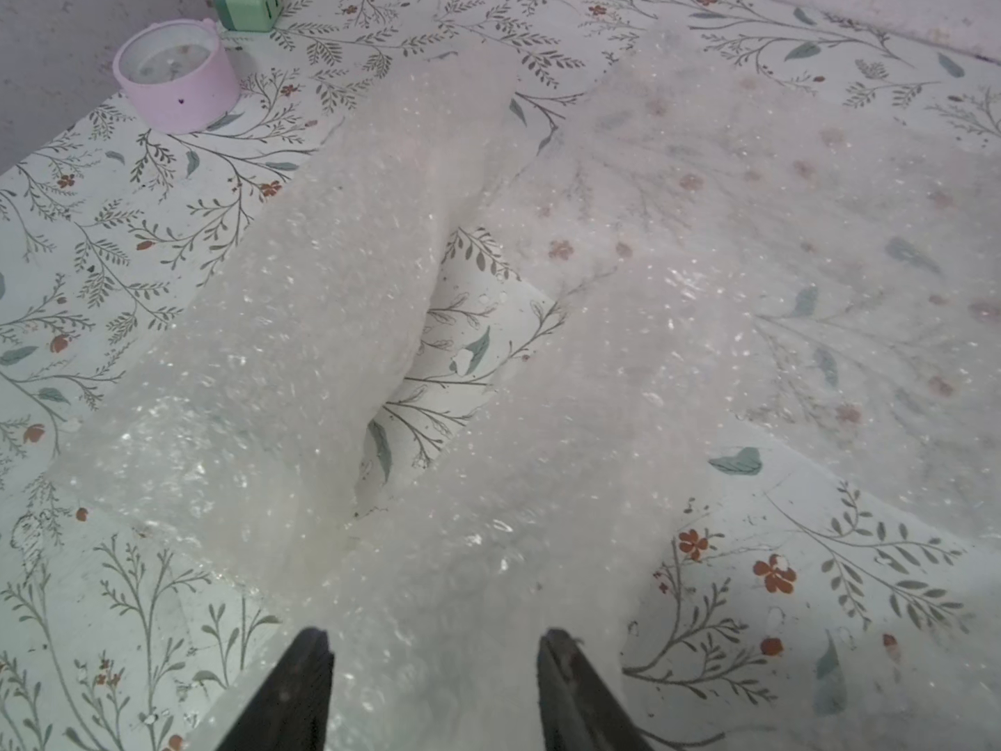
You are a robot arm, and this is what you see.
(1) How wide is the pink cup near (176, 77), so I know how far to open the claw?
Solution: 80 mm
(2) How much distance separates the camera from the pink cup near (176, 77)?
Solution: 369 mm
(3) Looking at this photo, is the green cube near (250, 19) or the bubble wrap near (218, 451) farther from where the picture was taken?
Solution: the green cube
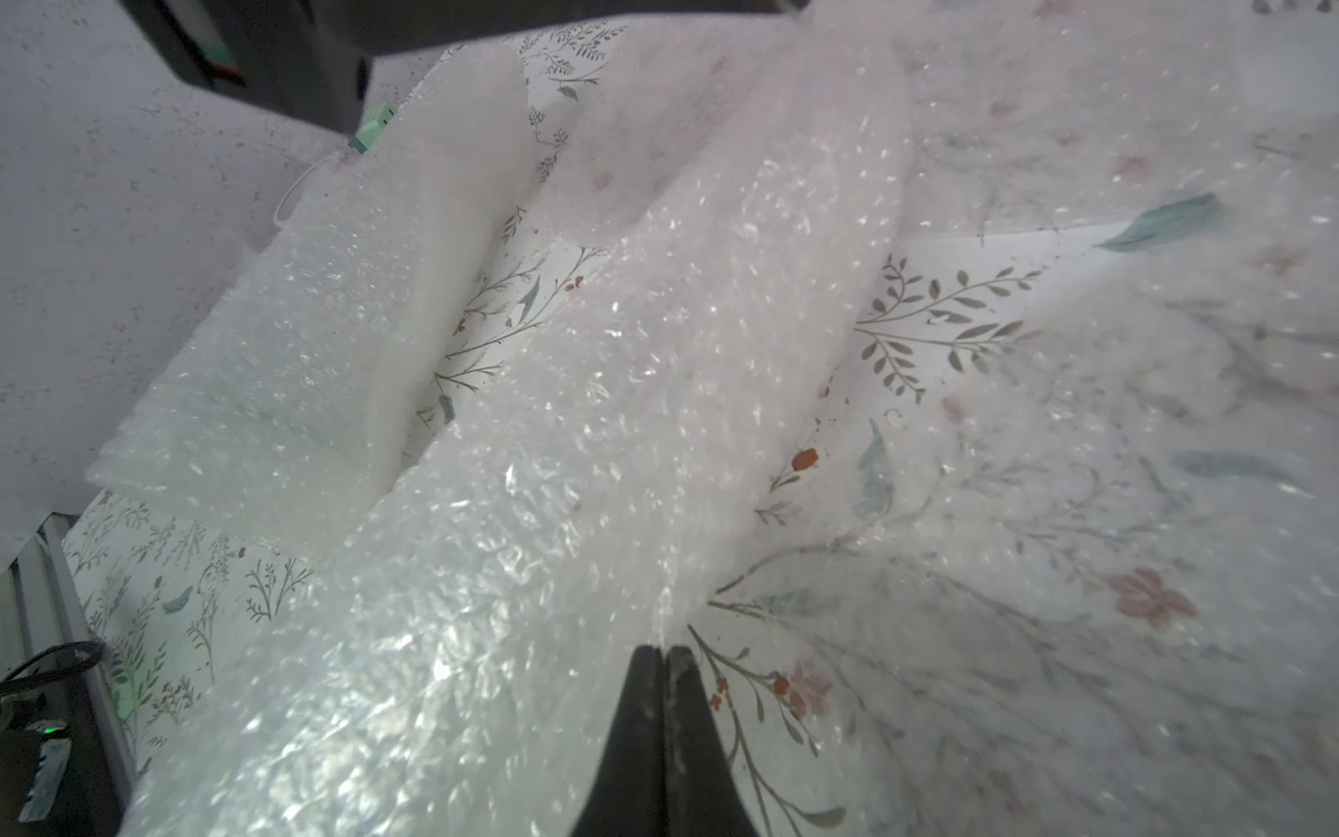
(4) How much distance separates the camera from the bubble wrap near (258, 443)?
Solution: 190 mm
